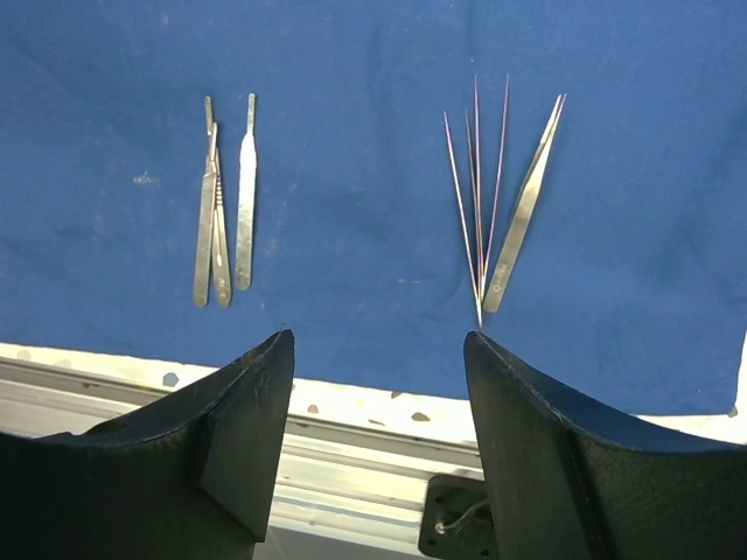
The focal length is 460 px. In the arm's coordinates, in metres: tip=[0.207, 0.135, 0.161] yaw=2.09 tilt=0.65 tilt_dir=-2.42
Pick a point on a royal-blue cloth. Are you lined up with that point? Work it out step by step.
Royal-blue cloth: at (626, 298)
Spot straight below the gripper: (415, 260)
Offset right in the picture ≈ 0.129 m
Offset up in the picture ≈ -0.020 m
Picture right, in the arm's axes = (cos(yaw), sin(yaw)) = (cos(2.09), sin(2.09)) = (-0.496, 0.868)
Picture up, in the arm's axes = (-sin(yaw), cos(yaw)) = (-0.868, -0.496)
Move = offset right · picture right + offset up · picture up = 0.129 · (-0.496, 0.868) + (-0.020) · (-0.868, -0.496) = (-0.047, 0.122) m
New position = tip + move = (0.207, 0.135) + (-0.047, 0.122) = (0.160, 0.257) m
Distance to move = √((-0.047)² + 0.122²) = 0.131 m
Lined up (within 0.02 m)? 0.131 ≥ 0.02, so no
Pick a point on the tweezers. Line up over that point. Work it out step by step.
Tweezers: at (530, 189)
Spot straight below the gripper: (415, 260)
Offset right in the picture ≈ 0.066 m
Offset up in the picture ≈ 0.045 m
Picture right, in the arm's axes = (cos(yaw), sin(yaw)) = (cos(2.09), sin(2.09)) = (-0.496, 0.868)
Picture up, in the arm's axes = (-sin(yaw), cos(yaw)) = (-0.868, -0.496)
Move = offset right · picture right + offset up · picture up = 0.066 · (-0.496, 0.868) + 0.045 · (-0.868, -0.496) = (-0.072, 0.035) m
New position = tip + move = (0.207, 0.135) + (-0.072, 0.035) = (0.135, 0.170) m
Distance to move = √((-0.072)² + 0.035²) = 0.080 m
Lined up already (within 0.02 m)? 0.080 ≥ 0.02, so no
